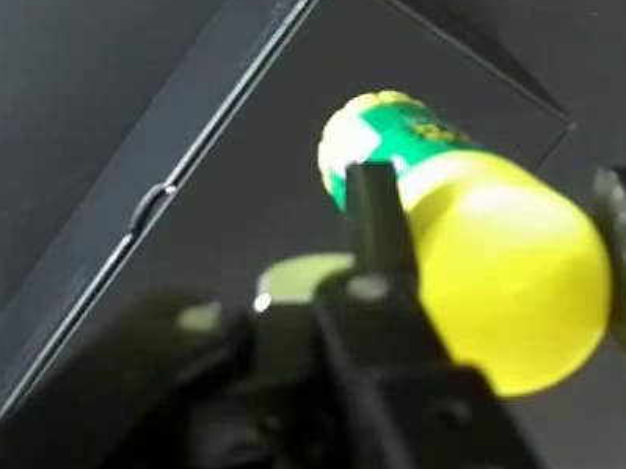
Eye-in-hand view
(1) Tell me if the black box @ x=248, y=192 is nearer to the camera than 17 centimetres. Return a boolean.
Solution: False
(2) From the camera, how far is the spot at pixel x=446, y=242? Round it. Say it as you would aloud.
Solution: Sixteen centimetres.
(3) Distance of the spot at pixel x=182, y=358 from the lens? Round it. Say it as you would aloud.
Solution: Eleven centimetres.
